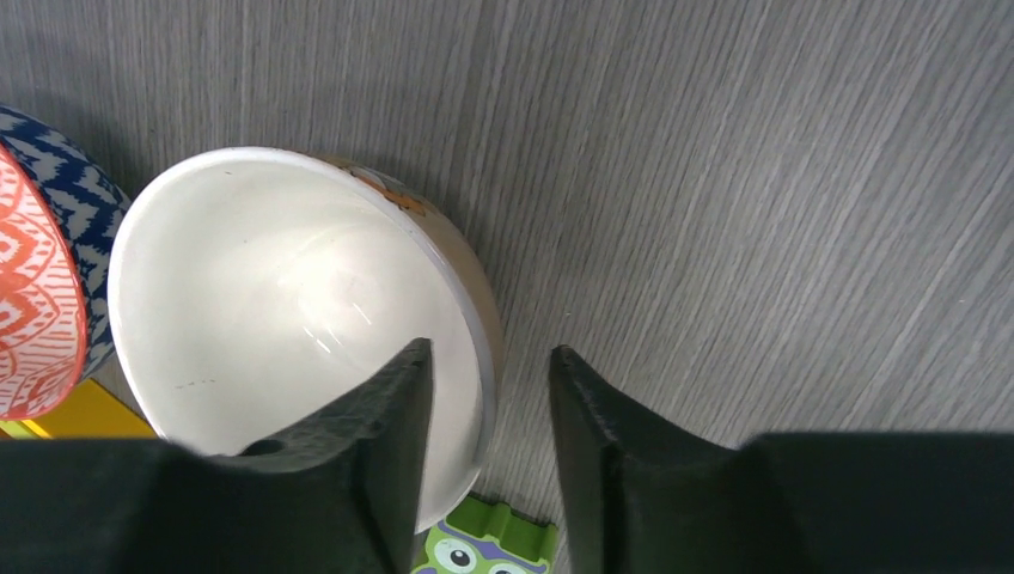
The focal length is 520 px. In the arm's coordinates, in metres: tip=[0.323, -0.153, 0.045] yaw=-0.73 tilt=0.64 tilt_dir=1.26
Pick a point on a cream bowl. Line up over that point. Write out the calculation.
Cream bowl: pixel (289, 266)
Going straight down, the gripper lands at: (520, 318)
Gap right in the image ≈ -0.075 m
Gap up in the image ≈ 0.018 m
Image right, in the arm's axes = (cos(yaw), sin(yaw)) = (cos(-0.73), sin(-0.73)) = (0.745, -0.667)
Image up, in the arm's axes = (-sin(yaw), cos(yaw)) = (0.667, 0.745)
Move = gap right × image right + gap up × image up = -0.075 × (0.745, -0.667) + 0.018 × (0.667, 0.745) = (-0.044, 0.063) m
Goal = tip + move = (0.323, -0.153) + (-0.044, 0.063) = (0.279, -0.090) m
Length of the move = √((-0.044)² + 0.063²) = 0.077 m
Lined up already (within 0.02 m)? 0.077 ≥ 0.02, so no
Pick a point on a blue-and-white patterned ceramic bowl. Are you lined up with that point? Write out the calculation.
Blue-and-white patterned ceramic bowl: pixel (86, 200)
Going straight down, the gripper lands at: (520, 318)
Gap right in the image ≈ -0.131 m
Gap up in the image ≈ 0.041 m
Image right, in the arm's axes = (cos(yaw), sin(yaw)) = (cos(-0.73), sin(-0.73)) = (0.745, -0.667)
Image up, in the arm's axes = (-sin(yaw), cos(yaw)) = (0.667, 0.745)
Move = gap right × image right + gap up × image up = -0.131 × (0.745, -0.667) + 0.041 × (0.667, 0.745) = (-0.070, 0.118) m
Goal = tip + move = (0.323, -0.153) + (-0.070, 0.118) = (0.253, -0.035) m
Length of the move = √((-0.070)² + 0.118²) = 0.137 m
Lined up (within 0.02 m)? 0.137 ≥ 0.02, so no
